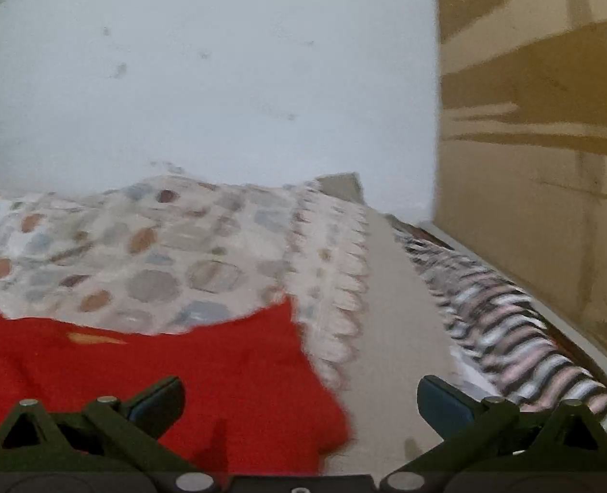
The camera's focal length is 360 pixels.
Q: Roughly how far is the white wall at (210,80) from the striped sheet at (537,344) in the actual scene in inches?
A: about 58.7 inches
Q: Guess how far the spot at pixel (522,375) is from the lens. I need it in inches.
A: about 13.3 inches
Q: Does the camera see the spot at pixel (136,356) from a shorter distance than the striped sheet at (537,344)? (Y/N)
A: Y
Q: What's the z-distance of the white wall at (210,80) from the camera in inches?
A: about 55.0 inches
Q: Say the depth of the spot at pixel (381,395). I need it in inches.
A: about 10.8 inches
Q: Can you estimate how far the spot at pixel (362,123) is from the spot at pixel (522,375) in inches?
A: about 50.5 inches
